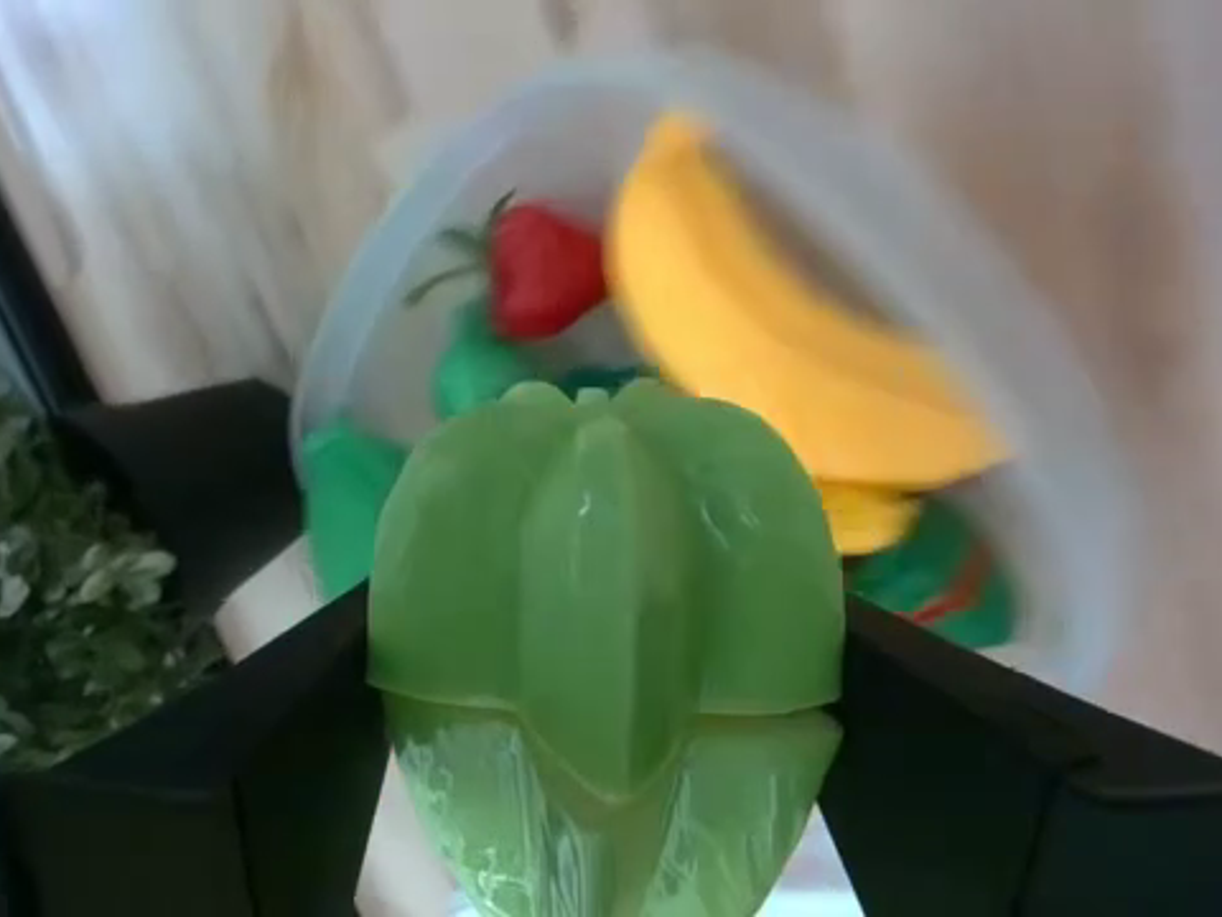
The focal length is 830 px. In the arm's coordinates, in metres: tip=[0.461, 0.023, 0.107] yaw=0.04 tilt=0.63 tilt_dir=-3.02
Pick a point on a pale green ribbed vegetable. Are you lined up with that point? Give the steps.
Pale green ribbed vegetable: pixel (604, 612)
Spot straight below the gripper: (580, 611)
Error right in the image ≈ 0.014 m
Error up in the image ≈ 0.015 m
Image right, in the arm's axes = (cos(yaw), sin(yaw)) = (cos(0.04), sin(0.04)) = (0.999, 0.040)
Image up, in the arm's axes = (-sin(yaw), cos(yaw)) = (-0.040, 0.999)
Move = error right × image right + error up × image up = 0.014 × (0.999, 0.040) + 0.015 × (-0.040, 0.999) = (0.013, 0.016) m
Target = tip + move = (0.461, 0.023) + (0.013, 0.016) = (0.474, 0.039) m
Length of the move = √(0.013² + 0.016²) = 0.021 m
Lined up (within 0.02 m)? 0.021 ≥ 0.02, so no
